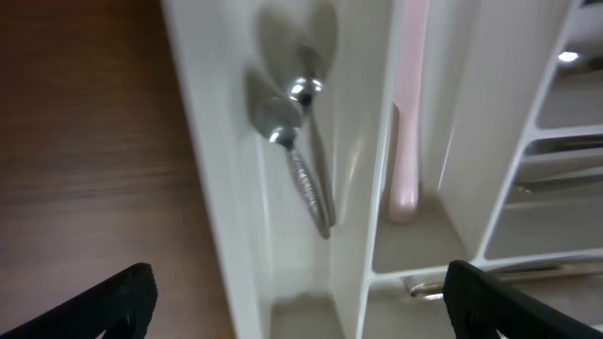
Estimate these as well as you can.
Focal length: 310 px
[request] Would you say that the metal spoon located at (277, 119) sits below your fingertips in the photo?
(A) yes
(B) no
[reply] B
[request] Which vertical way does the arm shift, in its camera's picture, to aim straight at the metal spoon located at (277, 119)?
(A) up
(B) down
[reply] A
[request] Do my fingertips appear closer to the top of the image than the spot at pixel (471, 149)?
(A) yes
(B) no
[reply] B
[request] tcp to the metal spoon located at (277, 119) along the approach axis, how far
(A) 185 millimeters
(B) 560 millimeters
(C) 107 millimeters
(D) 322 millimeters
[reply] C
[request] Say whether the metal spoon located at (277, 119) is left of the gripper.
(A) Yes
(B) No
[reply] A
